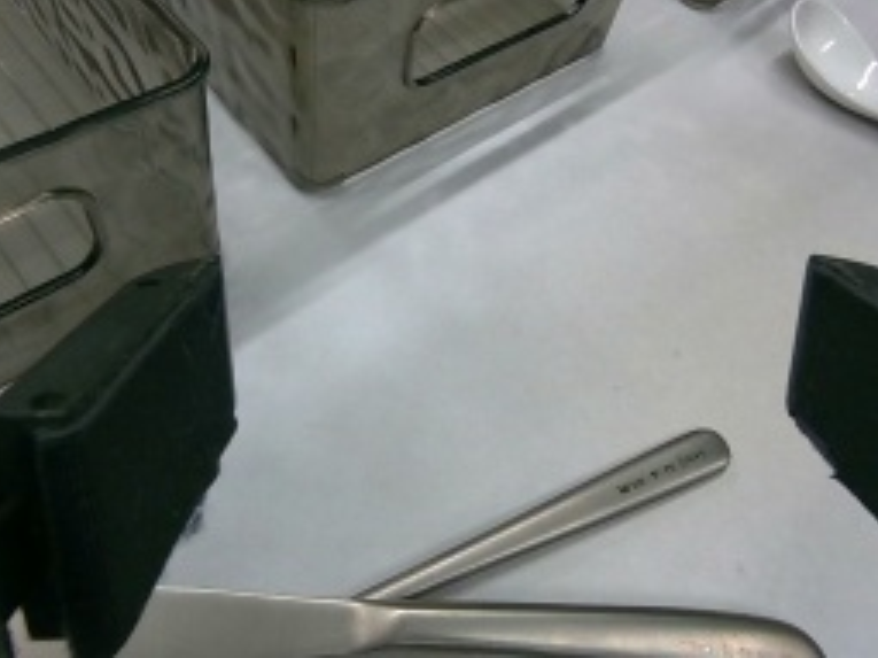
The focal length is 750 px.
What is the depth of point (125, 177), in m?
0.164
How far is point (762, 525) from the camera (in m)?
0.201
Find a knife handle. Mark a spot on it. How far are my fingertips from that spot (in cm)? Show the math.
Where the fingertips would meet: pixel (517, 295), depth ≈ 11.4 cm
Knife handle: pixel (683, 459), depth ≈ 20.7 cm
Ahead = object depth - fingertip depth = 20.7 - 11.4 = 9.3 cm
Right of the fingertips ≈ 5.4 cm
Down from the fingertips ≈ 5.2 cm
Distance = sqrt(ahead^2 + right^2 + down^2) = sqrt(9.3^2 + 5.4^2 + 5.2^2) = 11.9 cm
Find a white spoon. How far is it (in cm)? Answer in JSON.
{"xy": [838, 60], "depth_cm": 33.2}
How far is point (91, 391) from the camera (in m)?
0.066
